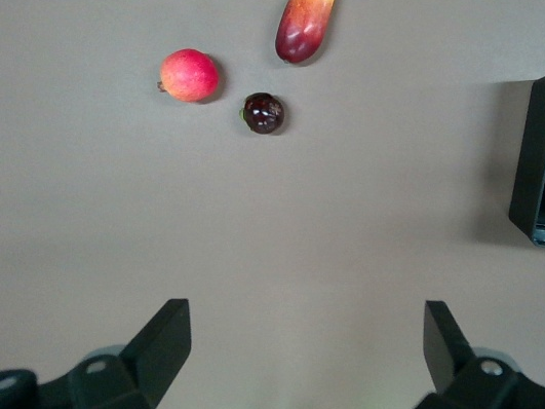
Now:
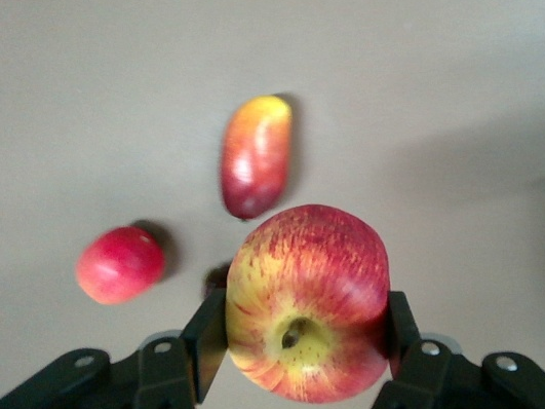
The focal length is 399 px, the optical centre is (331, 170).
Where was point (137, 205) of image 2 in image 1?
[204, 44]
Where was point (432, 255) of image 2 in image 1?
[401, 121]
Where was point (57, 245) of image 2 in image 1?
[134, 61]
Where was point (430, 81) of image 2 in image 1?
[425, 4]
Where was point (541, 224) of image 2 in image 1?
[474, 114]
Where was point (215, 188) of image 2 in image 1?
[266, 40]
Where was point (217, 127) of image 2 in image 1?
[278, 2]
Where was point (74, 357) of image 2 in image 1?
on the gripper
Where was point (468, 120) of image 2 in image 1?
[443, 35]
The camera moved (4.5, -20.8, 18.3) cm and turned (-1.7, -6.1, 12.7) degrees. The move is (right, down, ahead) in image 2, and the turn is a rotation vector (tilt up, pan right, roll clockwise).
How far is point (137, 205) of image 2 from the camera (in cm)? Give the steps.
In image 1: (204, 44)
Lens distortion: small
Without the rotation = (204, 44) rotated by (1.7, 6.1, -12.7) degrees = (223, 61)
Shift in y = 61 − 205 = -144 px
Pixels from centre = 61 − 170 = -109 px
Depth = (focal length × move down − pixels from centre × move ahead) / shift = (399 × (-20.8) − (-109) × 18.3) / (-144) = (-8299.2 − (-1994.7)) / (-144) = -6304.5 / (-144) = 43.8 cm
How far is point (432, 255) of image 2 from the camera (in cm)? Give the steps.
In image 1: (401, 121)
Lens distortion: small
Without the rotation = (401, 121) rotated by (1.7, 6.1, -12.7) degrees = (432, 88)
Shift in y = 88 − 255 = -167 px
Pixels from centre = 88 − 170 = -82 px
Depth = (focal length × move down − pixels from centre × move ahead) / shift = (399 × (-20.8) − (-82) × 18.3) / (-167) = (-8299.2 − (-1500.6)) / (-167) = -6798.6 / (-167) = 40.7 cm
